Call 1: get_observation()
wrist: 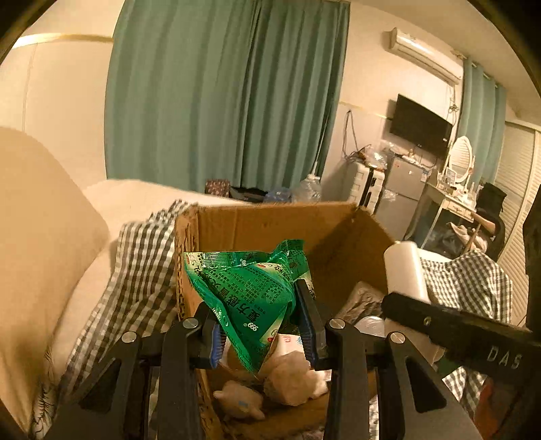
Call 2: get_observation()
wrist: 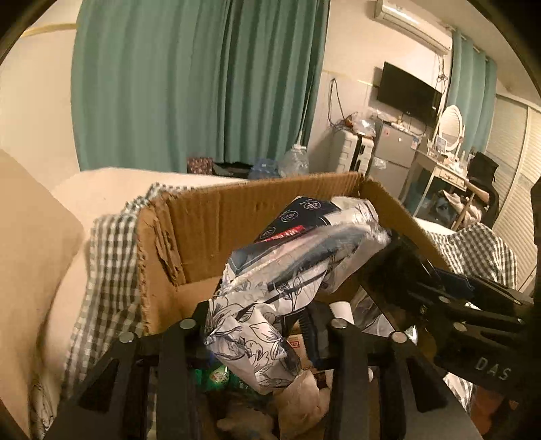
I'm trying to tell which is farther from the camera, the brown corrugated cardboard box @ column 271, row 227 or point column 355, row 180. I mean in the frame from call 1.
I'd go with point column 355, row 180.

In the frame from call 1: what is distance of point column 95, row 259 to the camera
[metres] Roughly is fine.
Depth: 0.3 m.

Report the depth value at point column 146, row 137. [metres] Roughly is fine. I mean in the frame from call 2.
0.9 m or so.

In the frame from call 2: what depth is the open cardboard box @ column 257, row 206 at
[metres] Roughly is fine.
The open cardboard box @ column 257, row 206 sits about 0.2 m away.

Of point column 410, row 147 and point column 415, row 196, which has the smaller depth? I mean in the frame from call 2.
Point column 410, row 147, I think.

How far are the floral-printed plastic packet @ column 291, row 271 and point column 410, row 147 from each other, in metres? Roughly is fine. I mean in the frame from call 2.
Roughly 1.9 m.

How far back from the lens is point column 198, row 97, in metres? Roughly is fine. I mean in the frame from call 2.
Approximately 1.4 m.

